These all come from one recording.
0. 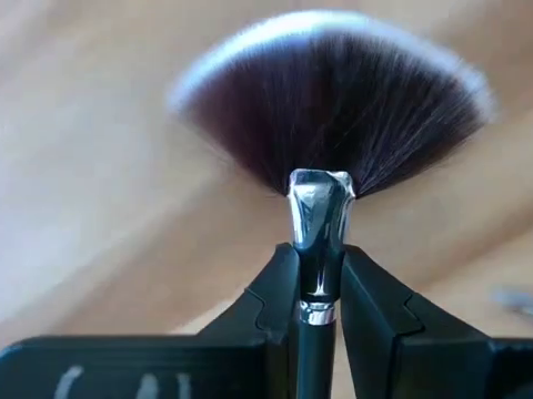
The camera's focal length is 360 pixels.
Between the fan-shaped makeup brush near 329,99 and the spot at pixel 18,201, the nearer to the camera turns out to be the fan-shaped makeup brush near 329,99.
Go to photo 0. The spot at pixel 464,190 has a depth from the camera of 12.5 cm.
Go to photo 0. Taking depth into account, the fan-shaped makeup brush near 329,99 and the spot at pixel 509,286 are 11.3 cm apart.
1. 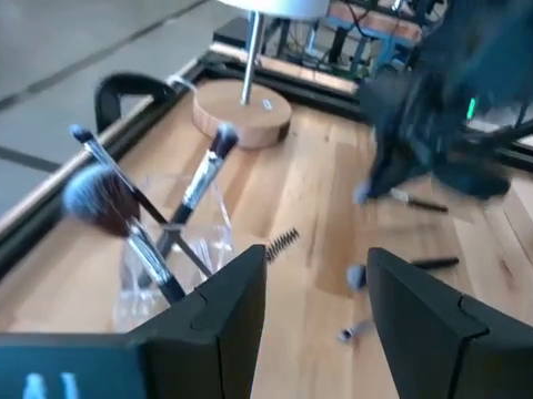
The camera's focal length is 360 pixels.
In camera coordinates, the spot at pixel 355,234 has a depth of 40.2 cm.
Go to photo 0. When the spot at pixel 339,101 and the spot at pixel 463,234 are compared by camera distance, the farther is the spot at pixel 463,234.
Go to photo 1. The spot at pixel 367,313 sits 32.3 cm from the camera.
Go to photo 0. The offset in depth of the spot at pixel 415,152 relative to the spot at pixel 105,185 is -3.3 cm.
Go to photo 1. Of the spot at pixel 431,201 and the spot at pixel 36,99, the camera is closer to the spot at pixel 431,201.
